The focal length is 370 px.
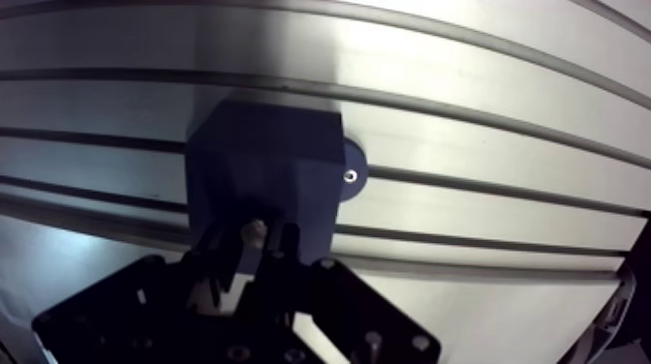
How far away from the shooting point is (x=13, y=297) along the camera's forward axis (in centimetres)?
32.4

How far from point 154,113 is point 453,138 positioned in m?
0.196

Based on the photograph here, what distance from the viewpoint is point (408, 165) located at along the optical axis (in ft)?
0.787

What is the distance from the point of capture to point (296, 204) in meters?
0.172

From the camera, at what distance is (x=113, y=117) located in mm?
223

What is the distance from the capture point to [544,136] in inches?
9.08

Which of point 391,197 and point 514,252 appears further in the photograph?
point 514,252

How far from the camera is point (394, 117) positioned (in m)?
0.223

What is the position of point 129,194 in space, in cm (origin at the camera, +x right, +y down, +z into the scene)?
(-14.6, 0.2, 25.5)

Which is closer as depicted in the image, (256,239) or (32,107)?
(256,239)

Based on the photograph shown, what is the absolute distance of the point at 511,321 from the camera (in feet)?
1.023

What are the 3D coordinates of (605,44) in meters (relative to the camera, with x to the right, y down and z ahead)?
(0.198, -0.103, 0.187)

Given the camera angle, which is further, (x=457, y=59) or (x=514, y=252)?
(x=514, y=252)

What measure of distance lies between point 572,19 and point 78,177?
0.375 m

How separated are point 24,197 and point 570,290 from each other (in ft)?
1.713

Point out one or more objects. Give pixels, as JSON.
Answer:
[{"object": "small screw", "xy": [351, 176]}]

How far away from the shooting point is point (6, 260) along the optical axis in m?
0.290

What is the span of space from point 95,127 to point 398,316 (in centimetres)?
23.7
